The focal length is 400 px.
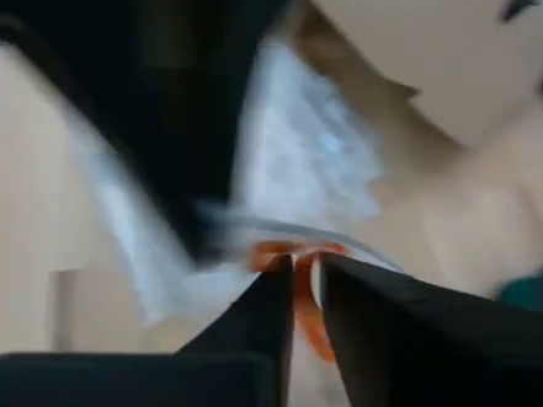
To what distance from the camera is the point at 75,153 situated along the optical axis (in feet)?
0.798

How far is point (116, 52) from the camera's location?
6.7 cm

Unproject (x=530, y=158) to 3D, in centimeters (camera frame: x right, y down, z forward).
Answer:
(18.6, -3.3, 28.6)

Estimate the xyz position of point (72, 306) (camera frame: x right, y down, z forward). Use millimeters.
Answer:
(-104, 54, 207)

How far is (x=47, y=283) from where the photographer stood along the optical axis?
210mm

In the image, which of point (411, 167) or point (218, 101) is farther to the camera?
point (411, 167)

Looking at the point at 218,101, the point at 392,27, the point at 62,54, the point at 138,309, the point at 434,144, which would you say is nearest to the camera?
the point at 62,54

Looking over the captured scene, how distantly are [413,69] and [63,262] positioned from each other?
234 millimetres

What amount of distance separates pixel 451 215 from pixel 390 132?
7.0 centimetres

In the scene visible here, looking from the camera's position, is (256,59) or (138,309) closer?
(256,59)

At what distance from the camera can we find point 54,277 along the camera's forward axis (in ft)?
0.695

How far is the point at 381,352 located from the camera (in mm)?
65

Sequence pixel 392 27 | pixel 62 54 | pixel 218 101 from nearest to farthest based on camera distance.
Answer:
1. pixel 62 54
2. pixel 218 101
3. pixel 392 27

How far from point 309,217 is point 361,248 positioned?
36 millimetres

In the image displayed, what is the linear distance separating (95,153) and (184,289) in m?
0.103

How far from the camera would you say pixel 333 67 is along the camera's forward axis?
298mm

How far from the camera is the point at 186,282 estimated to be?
21.9cm

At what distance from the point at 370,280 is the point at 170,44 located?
0.061m

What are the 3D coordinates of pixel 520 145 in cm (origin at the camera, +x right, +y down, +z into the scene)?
(18.1, -4.2, 28.9)

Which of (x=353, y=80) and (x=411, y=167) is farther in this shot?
(x=353, y=80)

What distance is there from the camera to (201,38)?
75 mm

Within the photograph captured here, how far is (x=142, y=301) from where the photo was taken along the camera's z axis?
21.2cm

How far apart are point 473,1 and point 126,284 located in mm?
305
